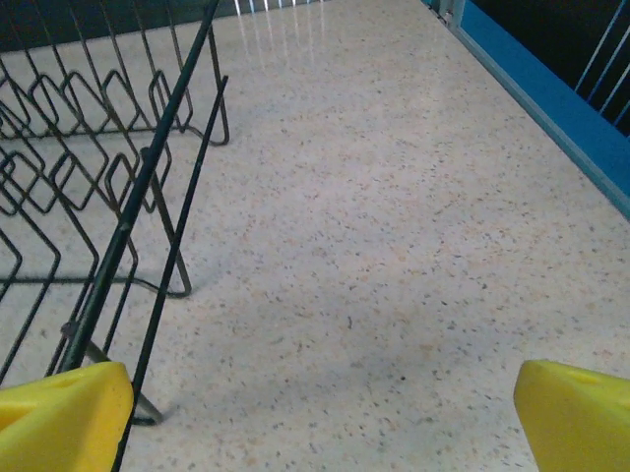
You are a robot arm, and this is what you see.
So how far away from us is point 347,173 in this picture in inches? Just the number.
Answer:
12.0
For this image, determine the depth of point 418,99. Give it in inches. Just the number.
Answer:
14.1
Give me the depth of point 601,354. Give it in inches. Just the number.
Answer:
8.2
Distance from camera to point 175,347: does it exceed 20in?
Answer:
No
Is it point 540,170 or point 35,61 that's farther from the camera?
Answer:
point 35,61
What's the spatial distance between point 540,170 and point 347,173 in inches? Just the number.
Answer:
5.8
